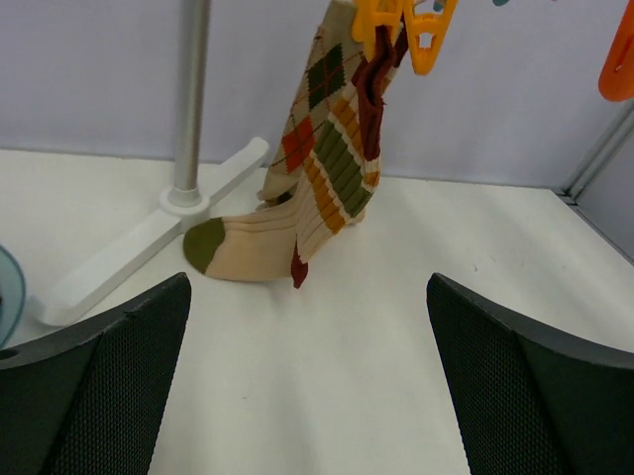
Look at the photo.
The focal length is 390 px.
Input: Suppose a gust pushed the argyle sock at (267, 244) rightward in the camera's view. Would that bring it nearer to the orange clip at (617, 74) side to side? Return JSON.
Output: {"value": "yes"}
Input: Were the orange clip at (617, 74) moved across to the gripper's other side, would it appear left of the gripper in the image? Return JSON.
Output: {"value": "yes"}
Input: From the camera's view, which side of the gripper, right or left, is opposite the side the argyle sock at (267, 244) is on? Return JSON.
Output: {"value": "right"}
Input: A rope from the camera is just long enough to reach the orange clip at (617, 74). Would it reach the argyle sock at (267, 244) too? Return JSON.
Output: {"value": "no"}
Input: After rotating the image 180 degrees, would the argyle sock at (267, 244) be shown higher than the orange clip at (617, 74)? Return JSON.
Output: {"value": "yes"}
